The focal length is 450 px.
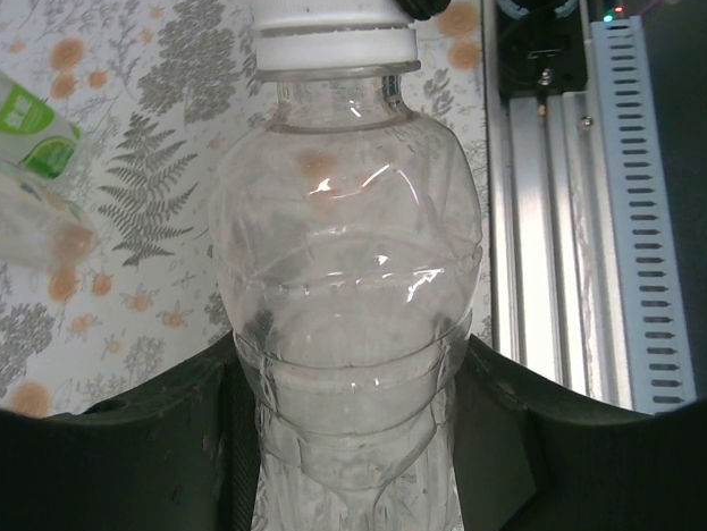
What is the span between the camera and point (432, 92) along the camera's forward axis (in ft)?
1.283

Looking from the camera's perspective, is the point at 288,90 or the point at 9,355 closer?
the point at 288,90

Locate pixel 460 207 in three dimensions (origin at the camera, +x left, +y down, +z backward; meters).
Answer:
(-0.023, -0.013, -0.098)

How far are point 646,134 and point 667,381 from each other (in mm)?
192

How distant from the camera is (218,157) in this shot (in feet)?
1.330

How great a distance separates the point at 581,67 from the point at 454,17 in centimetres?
12.3

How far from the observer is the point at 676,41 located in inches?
14.62

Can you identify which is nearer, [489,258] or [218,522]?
[218,522]

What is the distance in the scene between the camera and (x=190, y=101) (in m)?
0.426

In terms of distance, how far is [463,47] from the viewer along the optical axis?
0.399 m

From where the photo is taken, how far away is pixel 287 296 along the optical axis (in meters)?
0.089

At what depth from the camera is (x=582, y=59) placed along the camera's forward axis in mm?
370

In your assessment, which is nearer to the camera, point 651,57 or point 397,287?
point 397,287

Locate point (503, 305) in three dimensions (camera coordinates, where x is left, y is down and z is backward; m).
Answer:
(-0.113, 0.030, -0.335)

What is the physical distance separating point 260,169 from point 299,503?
0.075m

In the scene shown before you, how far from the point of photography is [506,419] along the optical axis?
0.236 feet

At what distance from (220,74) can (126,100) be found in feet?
0.327

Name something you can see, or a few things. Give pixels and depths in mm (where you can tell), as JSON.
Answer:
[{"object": "aluminium rail", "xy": [560, 221], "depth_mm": 345}, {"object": "green-labelled bottle", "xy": [26, 131], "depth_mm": 353}, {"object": "clear bottle", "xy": [350, 289]}]
